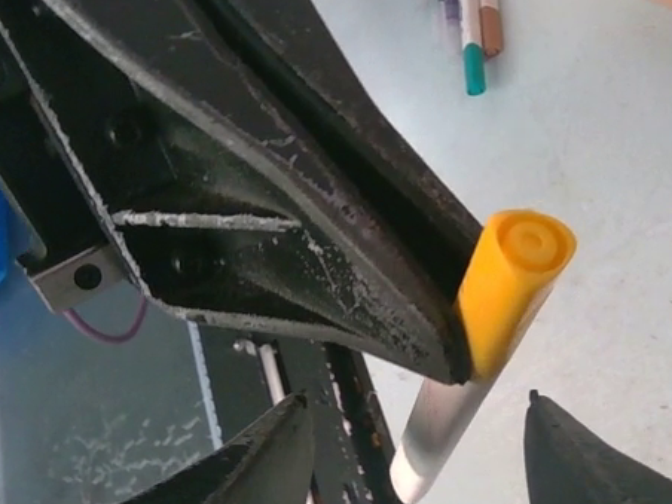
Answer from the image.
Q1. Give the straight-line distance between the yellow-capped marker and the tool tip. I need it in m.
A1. roughly 0.073 m

